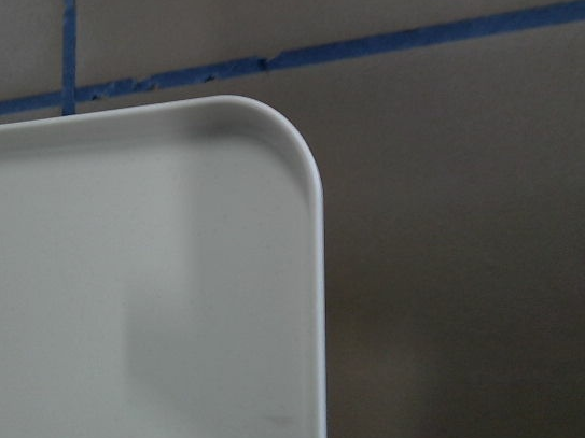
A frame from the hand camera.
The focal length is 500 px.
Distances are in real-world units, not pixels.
Next, the distance between the spot at (523, 56) and the spot at (163, 325). Round it. Approximately 20 cm
Next, the distance between the spot at (60, 424) and the spot at (86, 219). Round it. Approximately 9 cm
Next, the distance between the spot at (226, 342) and the spot at (78, 72). Round it. Approximately 21 cm
Camera-to-spot at (523, 56) range? Round it. Approximately 23 cm
How far into the scene is the spot at (226, 342), counting from the camera? Round it. Approximately 19 cm
How far away from the viewer does the spot at (78, 72) sit? Round it. Approximately 30 cm
